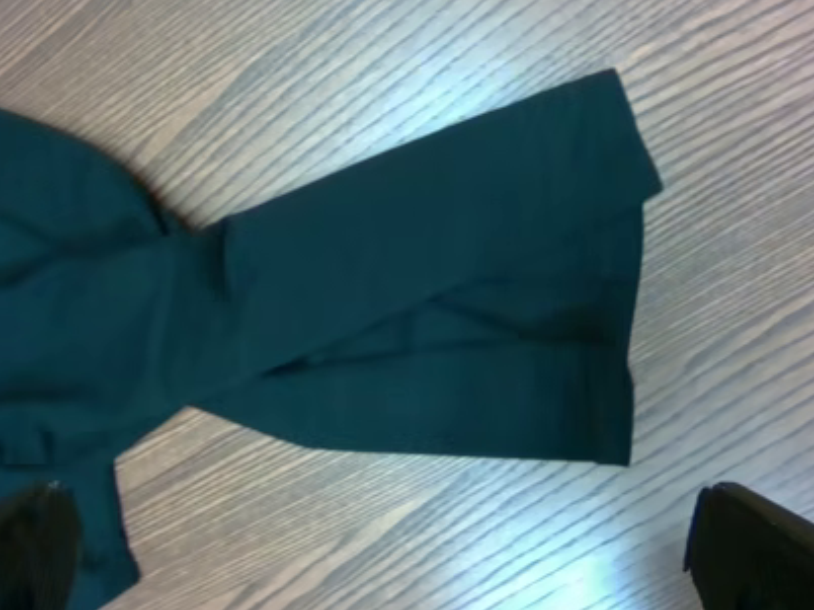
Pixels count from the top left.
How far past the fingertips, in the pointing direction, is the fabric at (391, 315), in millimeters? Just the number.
279
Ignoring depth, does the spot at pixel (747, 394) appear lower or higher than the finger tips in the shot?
higher
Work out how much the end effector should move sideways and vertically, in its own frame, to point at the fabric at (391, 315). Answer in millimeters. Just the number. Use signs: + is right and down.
[3, 116]
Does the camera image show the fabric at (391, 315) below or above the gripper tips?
above
